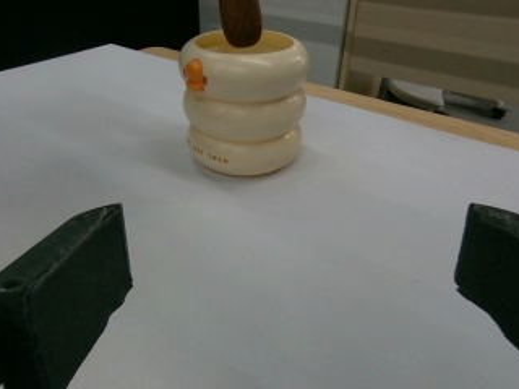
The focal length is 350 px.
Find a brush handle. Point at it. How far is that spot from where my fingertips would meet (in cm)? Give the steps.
Where the fingertips would meet: pixel (288, 221), depth ≈ 11.2 cm
Brush handle: pixel (239, 21), depth ≈ 25.4 cm
Forward = object depth − fingertip depth = 25.4 − 11.2 = 14.2 cm
Right of the fingertips ≈ -2.4 cm
Down from the fingertips ≈ -13.4 cm
Total distance = √(forward² + right² + down²) = √(14.2² + (-2.4)² + (-13.4)²) = 19.7 cm
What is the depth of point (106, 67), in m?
0.521
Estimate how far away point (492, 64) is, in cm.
116.3
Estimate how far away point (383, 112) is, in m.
0.443
